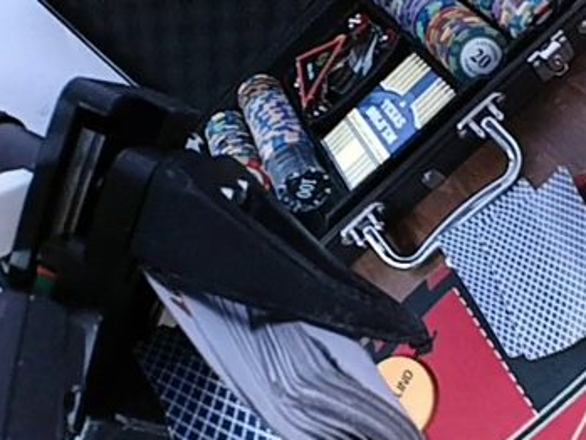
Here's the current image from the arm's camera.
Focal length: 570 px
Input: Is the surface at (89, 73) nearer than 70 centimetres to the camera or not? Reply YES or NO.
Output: YES
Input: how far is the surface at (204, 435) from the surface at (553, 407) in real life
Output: Around 19.0 centimetres.
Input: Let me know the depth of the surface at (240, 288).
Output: I'd estimate 12.2 centimetres.
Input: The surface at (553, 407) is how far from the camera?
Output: Its depth is about 23.7 centimetres.
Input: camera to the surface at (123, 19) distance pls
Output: Roughly 47.8 centimetres from the viewpoint.
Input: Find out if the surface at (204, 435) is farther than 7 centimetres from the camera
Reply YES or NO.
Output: YES
